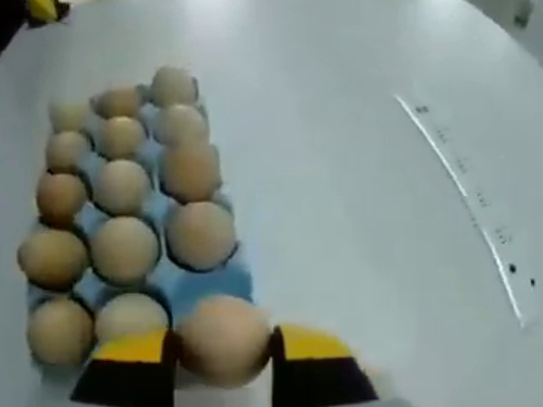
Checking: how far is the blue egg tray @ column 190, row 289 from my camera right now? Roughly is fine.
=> Approx. 17 cm
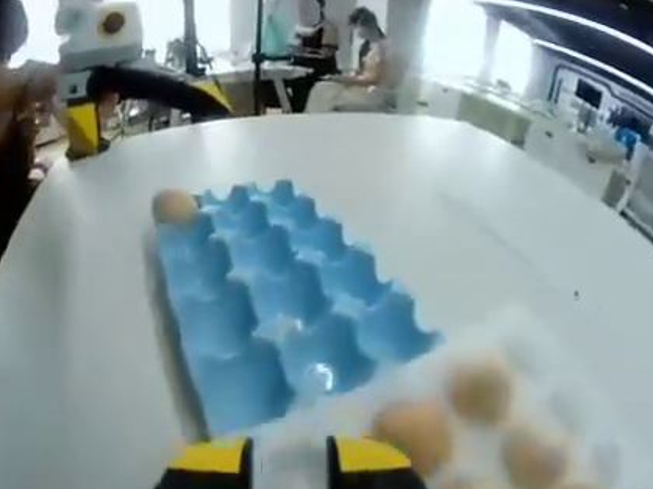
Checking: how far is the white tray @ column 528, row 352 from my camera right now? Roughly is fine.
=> Approx. 21 cm
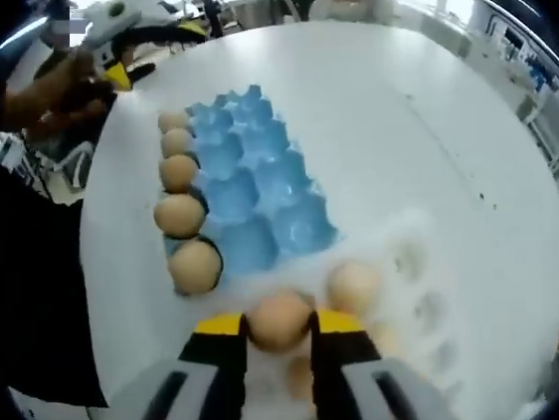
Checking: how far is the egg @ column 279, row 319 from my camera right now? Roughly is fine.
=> Approx. 10 cm
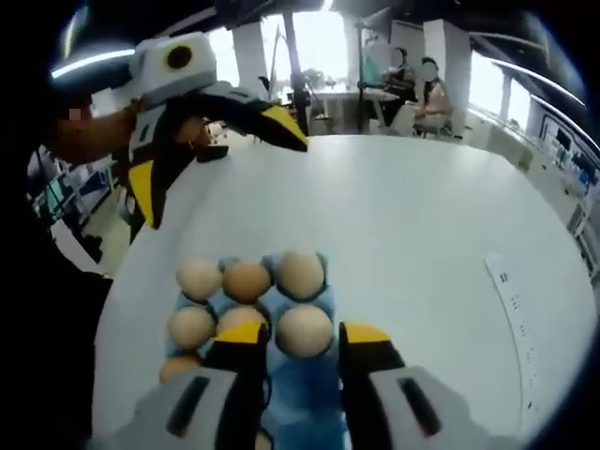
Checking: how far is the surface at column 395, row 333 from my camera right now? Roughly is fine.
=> Approx. 14 cm
